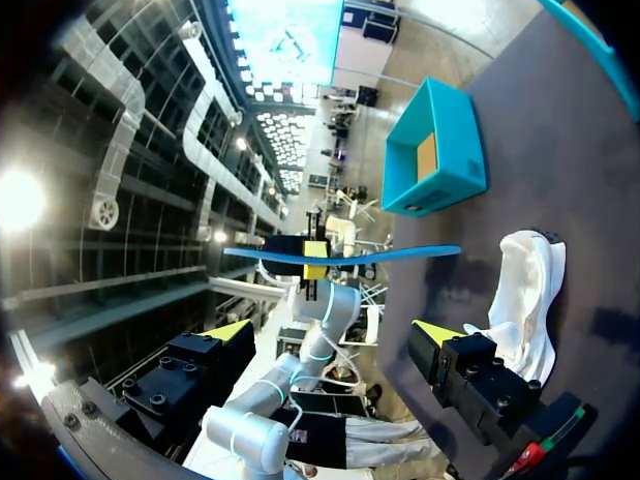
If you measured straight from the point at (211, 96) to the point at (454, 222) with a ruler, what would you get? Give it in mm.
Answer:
Approximately 6740 millimeters.
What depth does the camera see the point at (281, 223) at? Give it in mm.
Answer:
The depth is 7710 millimeters.
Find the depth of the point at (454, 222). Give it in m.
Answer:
Estimated at 0.50 meters.
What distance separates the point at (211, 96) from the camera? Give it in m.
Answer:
Somewhere near 4.64 meters.
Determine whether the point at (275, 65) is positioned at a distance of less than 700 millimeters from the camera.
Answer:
No.
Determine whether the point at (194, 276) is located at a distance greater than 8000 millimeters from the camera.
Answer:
No.
